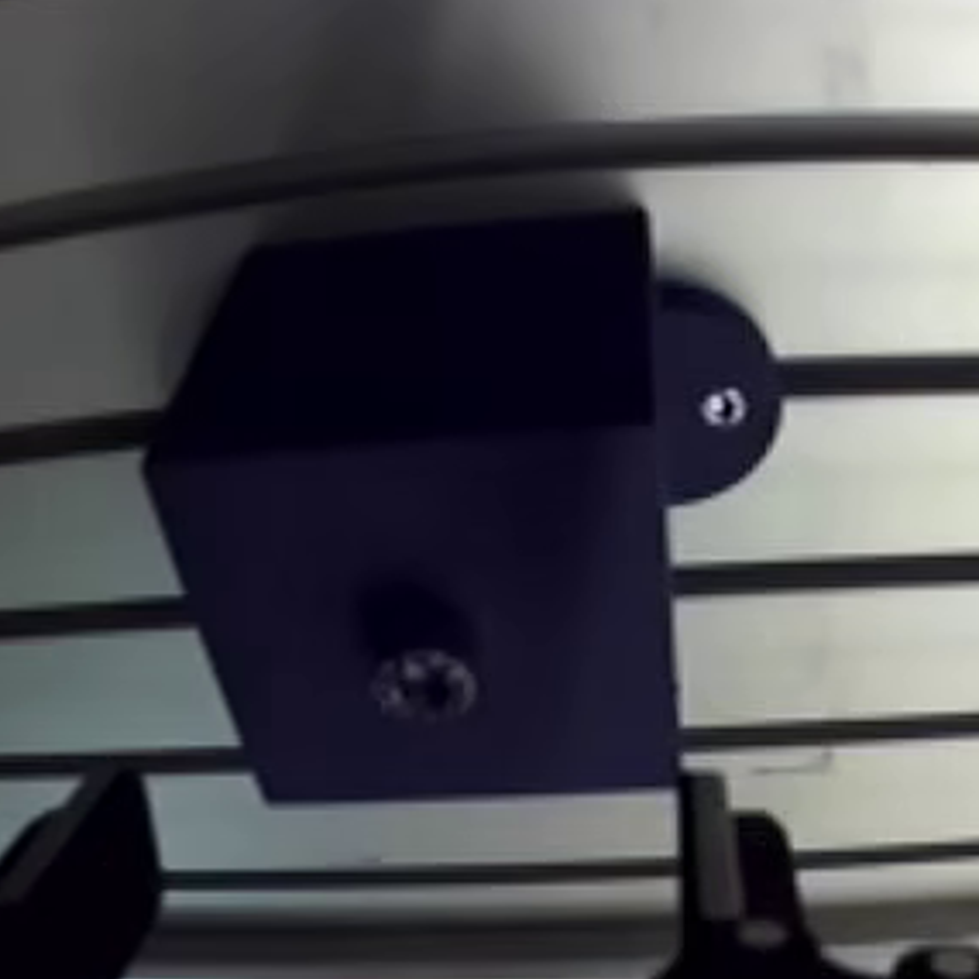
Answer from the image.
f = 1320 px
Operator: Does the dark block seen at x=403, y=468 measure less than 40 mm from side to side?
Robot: Nope.
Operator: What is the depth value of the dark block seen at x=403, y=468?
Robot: Its depth is about 179 mm.
